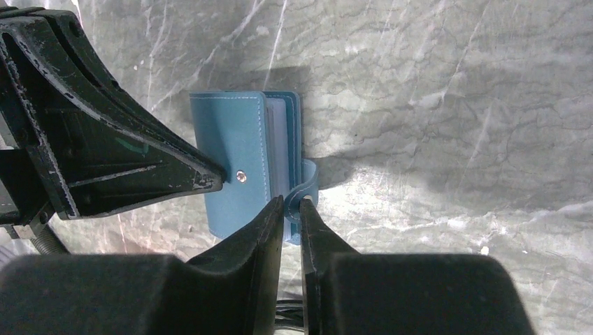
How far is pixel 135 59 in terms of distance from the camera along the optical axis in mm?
248

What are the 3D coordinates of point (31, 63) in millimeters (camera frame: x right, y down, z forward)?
(-117, -44, 130)

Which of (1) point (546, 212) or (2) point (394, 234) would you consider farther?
(2) point (394, 234)

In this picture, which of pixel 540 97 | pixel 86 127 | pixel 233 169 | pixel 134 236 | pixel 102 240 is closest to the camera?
pixel 540 97

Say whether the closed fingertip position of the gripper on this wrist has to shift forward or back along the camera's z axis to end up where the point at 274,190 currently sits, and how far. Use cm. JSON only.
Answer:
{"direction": "forward", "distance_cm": 3.2}

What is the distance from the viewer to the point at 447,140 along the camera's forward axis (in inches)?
5.91

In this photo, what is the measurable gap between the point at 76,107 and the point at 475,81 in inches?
7.40

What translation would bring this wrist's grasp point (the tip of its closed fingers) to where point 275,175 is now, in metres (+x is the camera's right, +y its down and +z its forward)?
(-0.010, -0.013, 0.031)

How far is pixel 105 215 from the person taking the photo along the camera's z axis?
0.170 metres

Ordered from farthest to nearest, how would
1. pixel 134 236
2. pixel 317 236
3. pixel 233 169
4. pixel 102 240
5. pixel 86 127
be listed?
pixel 102 240 > pixel 134 236 > pixel 233 169 > pixel 86 127 > pixel 317 236

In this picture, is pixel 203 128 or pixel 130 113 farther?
pixel 203 128

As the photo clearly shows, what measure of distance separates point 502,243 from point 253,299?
142 mm

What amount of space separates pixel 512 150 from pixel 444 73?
0.047 m

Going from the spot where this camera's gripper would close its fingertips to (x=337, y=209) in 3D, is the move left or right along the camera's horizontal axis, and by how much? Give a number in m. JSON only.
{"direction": "right", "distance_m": 0.028}

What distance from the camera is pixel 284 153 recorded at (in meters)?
0.181

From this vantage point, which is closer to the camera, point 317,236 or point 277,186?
point 317,236

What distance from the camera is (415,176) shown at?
163 millimetres

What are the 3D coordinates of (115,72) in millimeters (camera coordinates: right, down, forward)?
(-164, -83, 265)

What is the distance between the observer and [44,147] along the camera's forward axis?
14.1 centimetres

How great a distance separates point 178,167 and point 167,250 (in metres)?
0.163

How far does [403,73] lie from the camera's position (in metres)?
0.151

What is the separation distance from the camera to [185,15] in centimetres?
20.9

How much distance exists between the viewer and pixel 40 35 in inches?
5.03

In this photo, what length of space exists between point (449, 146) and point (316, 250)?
0.339 feet

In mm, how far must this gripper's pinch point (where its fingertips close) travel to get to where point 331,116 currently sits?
60

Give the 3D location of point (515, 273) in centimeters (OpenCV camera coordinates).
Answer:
(10.8, 5.5, 15.2)

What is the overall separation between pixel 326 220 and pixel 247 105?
88 mm
